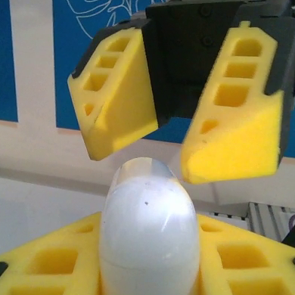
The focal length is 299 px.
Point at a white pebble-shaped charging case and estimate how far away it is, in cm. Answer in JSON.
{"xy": [146, 217], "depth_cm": 5.6}
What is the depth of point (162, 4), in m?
0.15
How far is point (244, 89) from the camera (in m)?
0.10
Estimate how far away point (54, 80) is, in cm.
73.1
